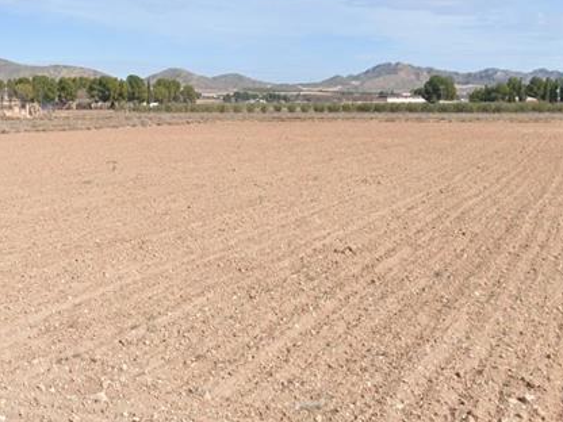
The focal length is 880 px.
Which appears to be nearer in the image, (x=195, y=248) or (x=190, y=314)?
(x=190, y=314)

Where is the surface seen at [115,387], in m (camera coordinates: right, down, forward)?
(-1.51, 1.62, 8.02)

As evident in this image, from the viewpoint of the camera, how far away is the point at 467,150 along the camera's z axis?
53405mm

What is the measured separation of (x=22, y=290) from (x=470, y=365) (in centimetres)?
609

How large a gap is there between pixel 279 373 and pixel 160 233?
9314 millimetres

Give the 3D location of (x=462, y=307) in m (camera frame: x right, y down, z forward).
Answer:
(2.22, 1.21, 11.78)

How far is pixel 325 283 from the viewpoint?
13119mm

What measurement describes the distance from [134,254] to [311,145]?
41731 millimetres

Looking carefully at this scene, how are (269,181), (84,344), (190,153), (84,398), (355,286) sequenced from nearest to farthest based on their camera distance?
(84,398) < (84,344) < (355,286) < (269,181) < (190,153)

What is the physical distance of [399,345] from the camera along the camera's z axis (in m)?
9.90

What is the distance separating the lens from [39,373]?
831cm

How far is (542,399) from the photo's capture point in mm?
8292

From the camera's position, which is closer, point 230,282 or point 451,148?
point 230,282

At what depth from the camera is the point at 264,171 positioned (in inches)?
1361

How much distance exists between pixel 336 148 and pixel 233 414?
4643 centimetres

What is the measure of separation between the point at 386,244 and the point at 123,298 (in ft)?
21.6

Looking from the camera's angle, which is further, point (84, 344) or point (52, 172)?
point (52, 172)

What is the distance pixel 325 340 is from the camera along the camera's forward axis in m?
10.0

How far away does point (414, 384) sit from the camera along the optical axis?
27.9ft

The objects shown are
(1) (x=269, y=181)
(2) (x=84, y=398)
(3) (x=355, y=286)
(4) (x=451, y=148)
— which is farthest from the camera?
(4) (x=451, y=148)

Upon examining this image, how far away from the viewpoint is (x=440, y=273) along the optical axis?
14085 mm

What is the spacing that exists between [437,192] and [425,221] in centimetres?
707

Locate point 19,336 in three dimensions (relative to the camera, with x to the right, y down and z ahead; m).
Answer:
(-2.92, 1.41, 9.65)
